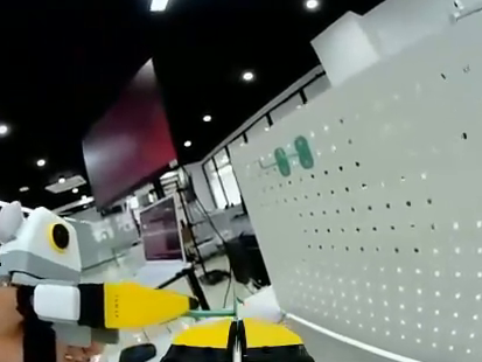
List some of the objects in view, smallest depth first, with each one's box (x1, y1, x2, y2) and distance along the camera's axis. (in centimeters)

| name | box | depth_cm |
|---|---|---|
| large red display screen | [83, 61, 176, 209] | 73.9 |
| laptop | [132, 195, 190, 287] | 88.9 |

